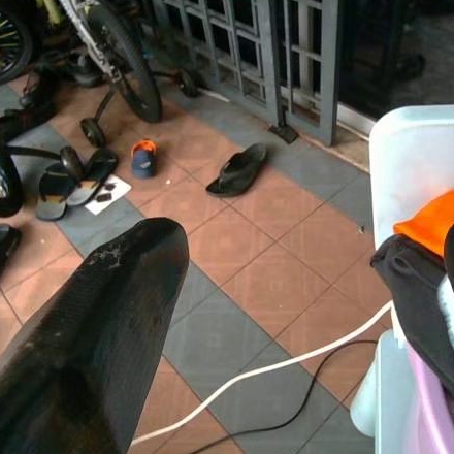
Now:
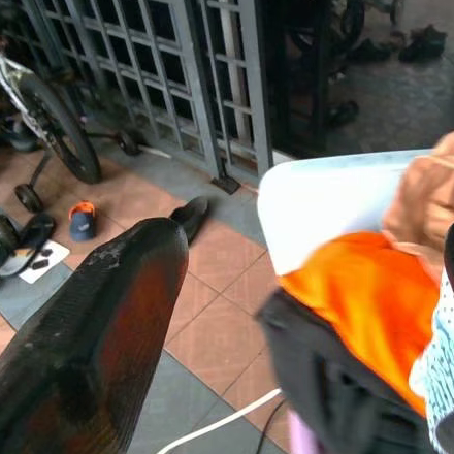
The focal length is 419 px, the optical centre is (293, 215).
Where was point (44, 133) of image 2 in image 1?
[111, 68]
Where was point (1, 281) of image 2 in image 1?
[69, 210]
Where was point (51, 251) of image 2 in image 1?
[113, 185]
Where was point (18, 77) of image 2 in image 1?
[85, 9]
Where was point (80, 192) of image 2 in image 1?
[141, 130]
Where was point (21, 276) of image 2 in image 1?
[86, 206]
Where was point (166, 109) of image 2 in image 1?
[230, 51]
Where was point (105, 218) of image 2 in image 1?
[165, 158]
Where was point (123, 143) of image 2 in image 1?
[183, 84]
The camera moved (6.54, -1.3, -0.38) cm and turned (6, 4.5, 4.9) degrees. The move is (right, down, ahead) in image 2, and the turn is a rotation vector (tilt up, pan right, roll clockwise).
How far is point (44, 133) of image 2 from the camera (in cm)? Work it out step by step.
Same point in image 1: (111, 68)
Lens distortion: small
With the camera's turn undone = (111, 68) rotated by (-6, -4.5, -4.9) degrees = (66, 128)
Shift in x = 66 - 44 = 22 px
Pixels from centre = 66 - 293 = -227 px
Depth = (focal length · move right - pixels from centre · move ahead) / shift = (419 · 6.54 - (-227) · (-0.38)) / 22 = (2740.26 - 86.26) / 22 = 2654 / 22 = 120.6 cm
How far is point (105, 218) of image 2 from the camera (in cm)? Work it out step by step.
Same point in image 1: (165, 158)
Lens distortion: small
With the camera's turn undone = (165, 158) rotated by (-6, -4.5, -4.9) degrees = (127, 214)
Shift in x = 127 - 105 = 22 px
Pixels from centre = 127 - 293 = -166 px
Depth = (focal length · move right - pixels from centre · move ahead) / shift = (419 · 6.54 - (-166) · (-0.38)) / 22 = (2740.26 - 63.08) / 22 = 2677.18 / 22 = 121.7 cm
